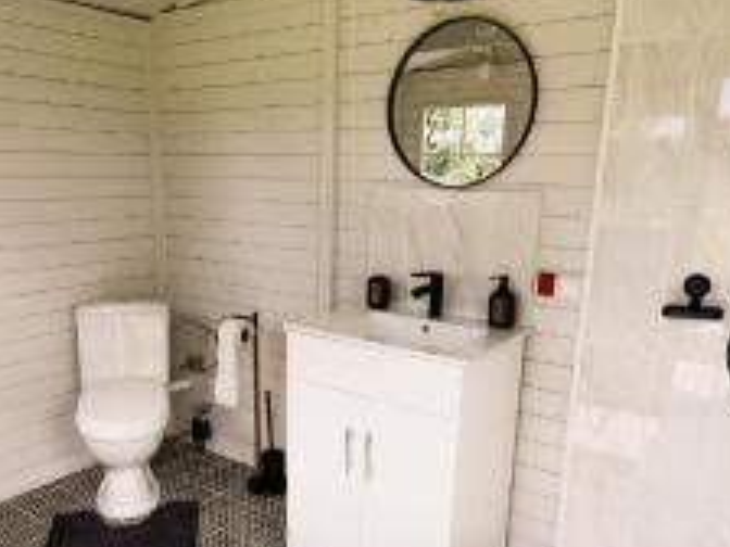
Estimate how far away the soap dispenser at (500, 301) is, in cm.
231.2
